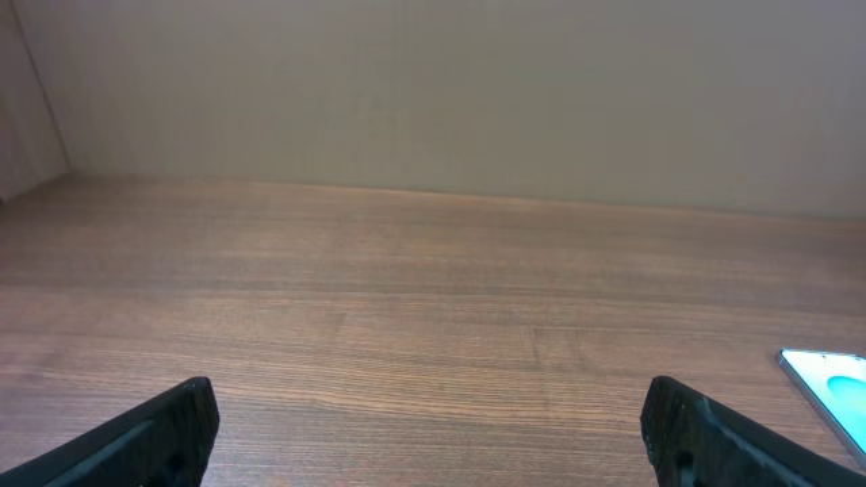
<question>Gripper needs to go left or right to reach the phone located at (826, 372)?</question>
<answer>right</answer>
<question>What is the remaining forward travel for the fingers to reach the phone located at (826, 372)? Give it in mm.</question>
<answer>about 192 millimeters</answer>
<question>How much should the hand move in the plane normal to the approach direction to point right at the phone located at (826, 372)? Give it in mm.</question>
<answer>right by 309 millimeters, down by 169 millimeters</answer>
